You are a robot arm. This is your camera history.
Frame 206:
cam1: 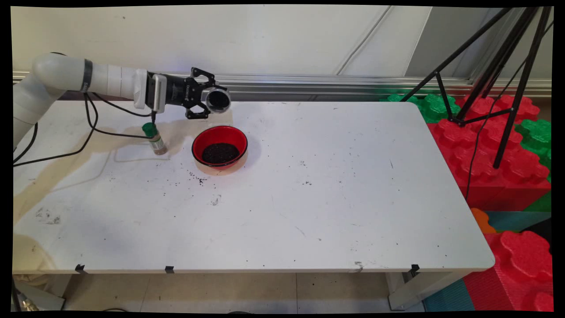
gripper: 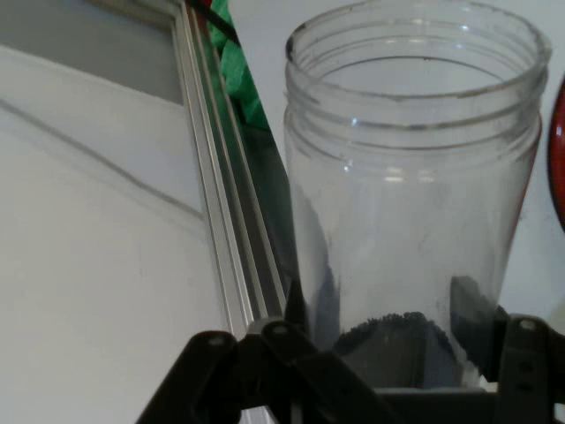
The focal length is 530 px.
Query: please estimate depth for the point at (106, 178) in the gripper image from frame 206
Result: Around 27.4 inches
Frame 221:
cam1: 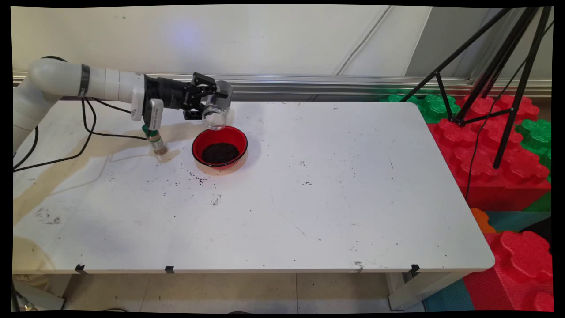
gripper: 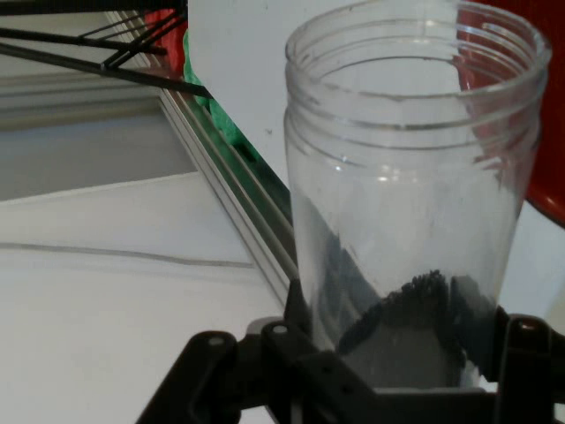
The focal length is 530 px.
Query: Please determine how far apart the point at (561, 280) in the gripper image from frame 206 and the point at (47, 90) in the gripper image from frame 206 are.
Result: Around 27.9 inches
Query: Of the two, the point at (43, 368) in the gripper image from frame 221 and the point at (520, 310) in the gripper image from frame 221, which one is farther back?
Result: The point at (43, 368) in the gripper image from frame 221
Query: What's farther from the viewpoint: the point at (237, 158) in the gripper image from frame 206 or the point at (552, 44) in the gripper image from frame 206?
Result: The point at (237, 158) in the gripper image from frame 206
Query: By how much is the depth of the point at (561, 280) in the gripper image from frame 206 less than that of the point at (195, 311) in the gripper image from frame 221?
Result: 16.0 inches
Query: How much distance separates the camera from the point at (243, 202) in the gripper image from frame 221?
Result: Around 29.6 inches
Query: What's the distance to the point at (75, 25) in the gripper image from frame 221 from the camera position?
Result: Around 55.4 inches
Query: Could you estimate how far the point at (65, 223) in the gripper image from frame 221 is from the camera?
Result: Around 31.5 inches
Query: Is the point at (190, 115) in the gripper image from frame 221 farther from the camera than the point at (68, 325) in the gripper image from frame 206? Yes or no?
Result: Yes
